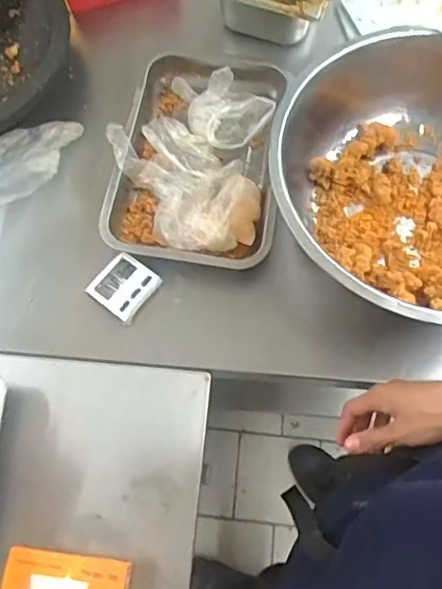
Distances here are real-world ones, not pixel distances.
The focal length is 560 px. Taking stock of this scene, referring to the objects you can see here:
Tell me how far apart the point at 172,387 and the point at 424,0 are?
26.93 inches

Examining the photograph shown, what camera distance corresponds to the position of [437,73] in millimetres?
688

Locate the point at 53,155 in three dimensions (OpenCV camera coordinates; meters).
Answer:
(-0.211, -0.175, 0.698)

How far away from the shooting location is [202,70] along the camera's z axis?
0.786 m

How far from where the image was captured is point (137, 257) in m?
0.688

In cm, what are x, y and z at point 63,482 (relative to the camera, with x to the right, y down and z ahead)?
(-17.6, 21.0, 64.2)

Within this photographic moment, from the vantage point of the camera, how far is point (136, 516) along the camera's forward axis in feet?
2.015

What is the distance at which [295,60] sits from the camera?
0.834 m

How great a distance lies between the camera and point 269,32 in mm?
820

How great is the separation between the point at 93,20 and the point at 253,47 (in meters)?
0.249

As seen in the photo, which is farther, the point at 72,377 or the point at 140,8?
the point at 140,8

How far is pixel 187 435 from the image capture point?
650 mm

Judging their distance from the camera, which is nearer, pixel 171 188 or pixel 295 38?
pixel 171 188

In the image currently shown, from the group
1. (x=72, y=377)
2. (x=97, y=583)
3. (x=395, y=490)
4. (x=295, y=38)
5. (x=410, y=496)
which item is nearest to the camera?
(x=410, y=496)

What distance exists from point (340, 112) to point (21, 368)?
1.783 ft

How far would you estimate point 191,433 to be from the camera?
65.0 centimetres

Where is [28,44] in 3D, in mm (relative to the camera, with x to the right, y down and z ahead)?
(-266, -345, 756)

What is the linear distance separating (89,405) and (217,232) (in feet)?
0.829

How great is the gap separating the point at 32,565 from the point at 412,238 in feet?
1.851

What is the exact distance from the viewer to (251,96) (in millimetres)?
751

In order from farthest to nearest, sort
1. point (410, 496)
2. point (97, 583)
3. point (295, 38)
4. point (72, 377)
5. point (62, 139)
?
point (295, 38) → point (62, 139) → point (72, 377) → point (97, 583) → point (410, 496)

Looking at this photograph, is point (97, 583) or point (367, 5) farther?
point (367, 5)

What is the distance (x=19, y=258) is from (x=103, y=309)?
0.153 meters
